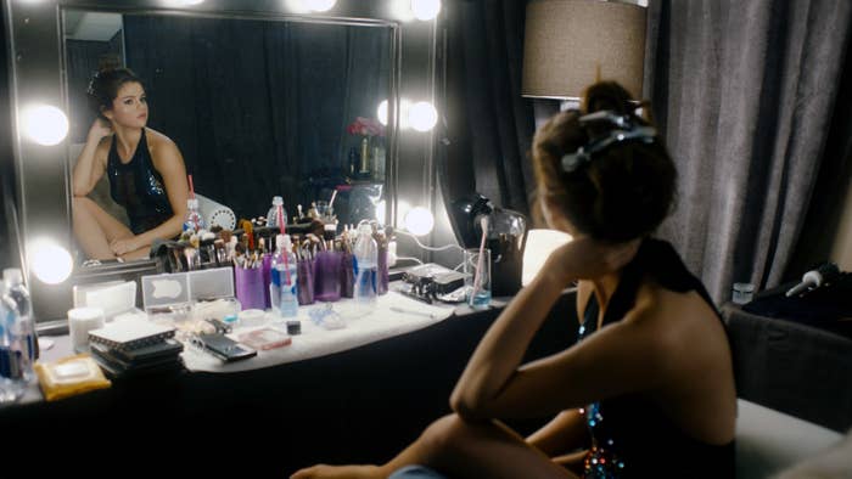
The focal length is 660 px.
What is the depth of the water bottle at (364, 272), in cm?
190.0
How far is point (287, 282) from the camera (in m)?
1.765
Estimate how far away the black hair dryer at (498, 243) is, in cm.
198.0
